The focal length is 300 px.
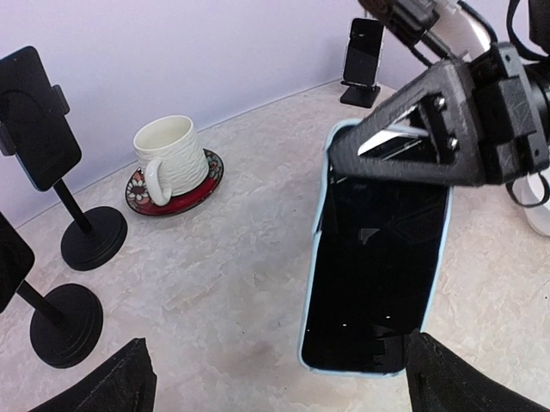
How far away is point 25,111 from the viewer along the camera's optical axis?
0.216 meters

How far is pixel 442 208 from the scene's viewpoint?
14.8 cm

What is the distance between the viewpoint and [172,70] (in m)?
0.495

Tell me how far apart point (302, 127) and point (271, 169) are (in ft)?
0.441

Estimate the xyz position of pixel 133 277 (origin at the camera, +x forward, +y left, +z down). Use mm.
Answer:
(341, 176, 88)

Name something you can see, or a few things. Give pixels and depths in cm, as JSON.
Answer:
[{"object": "phone", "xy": [378, 275], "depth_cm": 15.8}]

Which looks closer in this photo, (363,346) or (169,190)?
(363,346)

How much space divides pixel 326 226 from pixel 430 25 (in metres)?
0.134

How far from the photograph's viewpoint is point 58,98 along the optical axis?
0.251m

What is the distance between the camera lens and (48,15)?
12.14 inches

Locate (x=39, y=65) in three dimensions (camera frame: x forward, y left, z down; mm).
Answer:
(219, 241, -143)

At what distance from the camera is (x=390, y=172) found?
0.142 metres

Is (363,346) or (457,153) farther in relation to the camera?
(363,346)

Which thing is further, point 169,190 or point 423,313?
point 169,190

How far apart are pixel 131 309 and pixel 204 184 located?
20.4cm

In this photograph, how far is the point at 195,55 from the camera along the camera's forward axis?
0.503 m

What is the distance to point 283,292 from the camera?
315 millimetres

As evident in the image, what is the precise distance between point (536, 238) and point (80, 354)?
1.975 ft
